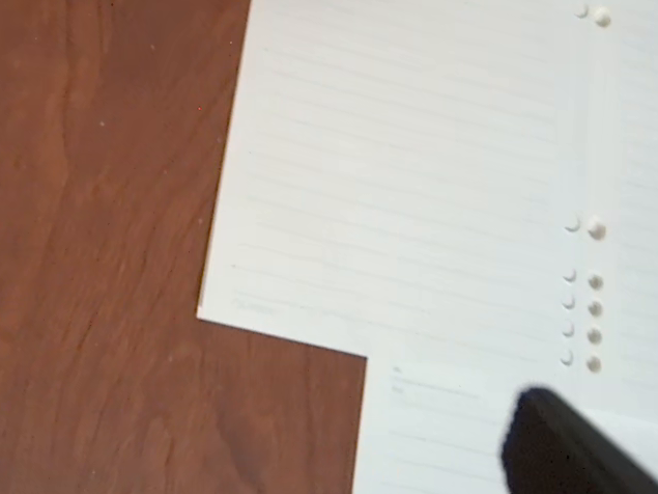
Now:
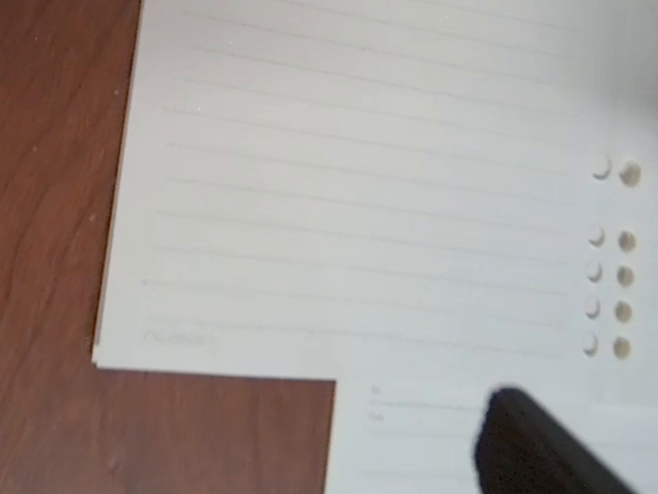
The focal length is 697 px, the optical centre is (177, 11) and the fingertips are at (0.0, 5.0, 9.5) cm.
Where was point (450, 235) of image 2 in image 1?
[453, 260]
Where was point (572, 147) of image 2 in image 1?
[549, 206]
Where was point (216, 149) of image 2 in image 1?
[282, 182]
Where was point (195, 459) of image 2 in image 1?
[264, 399]
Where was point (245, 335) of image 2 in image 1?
[301, 313]
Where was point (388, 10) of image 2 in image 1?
[405, 98]
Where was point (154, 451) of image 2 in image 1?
[236, 388]
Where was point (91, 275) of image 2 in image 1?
[198, 258]
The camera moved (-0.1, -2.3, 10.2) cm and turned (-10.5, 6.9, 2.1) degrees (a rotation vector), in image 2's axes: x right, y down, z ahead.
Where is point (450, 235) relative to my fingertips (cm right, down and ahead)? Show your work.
Match in image 1: (453, 260)
Lens distortion: small
Without the rotation = (453, 260) rotated by (10.5, -6.9, -2.1) degrees = (356, 109)
Shift in y = 109 − 235 = -126 px
Pixels from centre = 109 − 11 = 98 px
Depth = (focal length × move down − pixels from centre × move ahead) / shift = (697 × (-2.3) − 98 × 10.2) / (-126) = (-1603.1 − 999.6) / (-126) = -2602.7 / (-126) = 20.7 cm
Right of the camera ≈ 8.1 cm
Down from the camera ≈ 6.2 cm
From the fingertips = (right, down, depth) − fingertips = (8.1, 6.2, 20.7) − (0.0, 5.0, 9.5) = (8.1, 1.2, 11.2) cm
If I closed now, would that point be between the fingertips? no
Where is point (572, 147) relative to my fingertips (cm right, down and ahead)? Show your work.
Match in image 1: (549, 206)
Lens distortion: small
Without the rotation = (549, 206) rotated by (10.5, -6.9, -2.1) degrees = (442, 56)
Shift in x = 442 − 572 = -130 px
Pixels from centre = 442 − 177 = 265 px
Depth = (focal length × move right − pixels from centre × move ahead) / shift = (697 × (-0.1) − 265 × 10.2) / (-130) = (-69.7 − 2703) / (-130) = -2772.7 / (-130) = 21.3 cm
Right of the camera ≈ 12.1 cm
Down from the camera ≈ 3.9 cm
From the fingertips = (right, down, depth) − fingertips = (12.1, 3.9, 21.3) − (0.0, 5.0, 9.5) = (12.1, -1.1, 11.8) cm
If I closed now, would that point be between the fingertips? no
